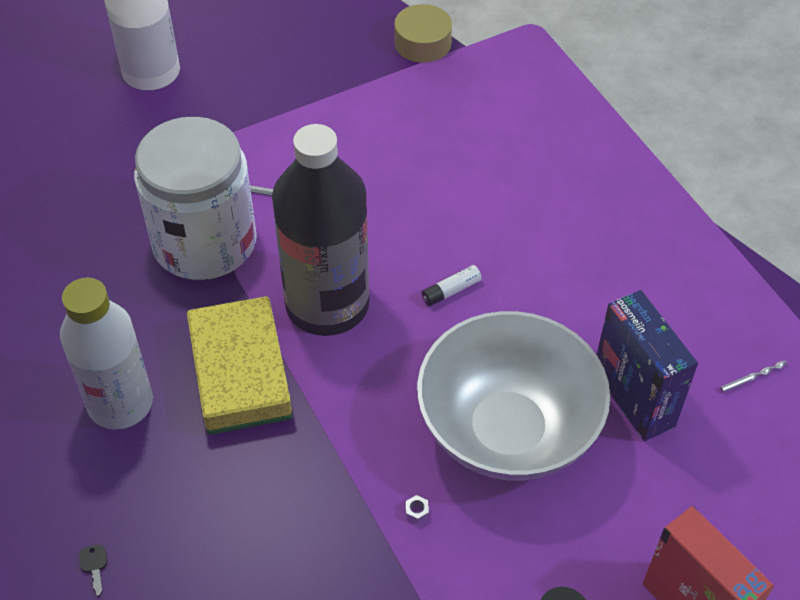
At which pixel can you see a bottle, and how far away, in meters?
(104, 356), 0.879 meters

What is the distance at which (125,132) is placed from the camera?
113.9cm

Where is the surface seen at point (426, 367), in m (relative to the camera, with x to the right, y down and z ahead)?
(0.020, 0.050, 0.930)

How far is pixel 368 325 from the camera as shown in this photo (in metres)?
1.01

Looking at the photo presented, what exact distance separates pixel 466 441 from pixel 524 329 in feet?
0.32

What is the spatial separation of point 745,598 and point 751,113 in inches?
57.51

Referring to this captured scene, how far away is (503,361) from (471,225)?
15.1 cm

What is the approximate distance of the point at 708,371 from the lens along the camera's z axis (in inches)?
38.88

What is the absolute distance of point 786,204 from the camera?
6.515 feet

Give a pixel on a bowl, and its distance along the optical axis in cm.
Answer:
[513, 395], 96.9 cm

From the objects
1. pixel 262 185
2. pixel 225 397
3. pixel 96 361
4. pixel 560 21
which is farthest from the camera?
pixel 560 21

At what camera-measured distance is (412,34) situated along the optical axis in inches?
46.38

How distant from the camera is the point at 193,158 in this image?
97.0 cm

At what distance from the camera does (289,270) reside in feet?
3.13

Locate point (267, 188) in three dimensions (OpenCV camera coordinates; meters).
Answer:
(-0.115, -0.097, 1.092)

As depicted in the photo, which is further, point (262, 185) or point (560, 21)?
point (560, 21)

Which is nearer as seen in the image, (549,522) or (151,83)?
(549,522)

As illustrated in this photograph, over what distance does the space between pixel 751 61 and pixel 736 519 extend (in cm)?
143.5

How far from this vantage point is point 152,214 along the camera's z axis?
98.1 centimetres
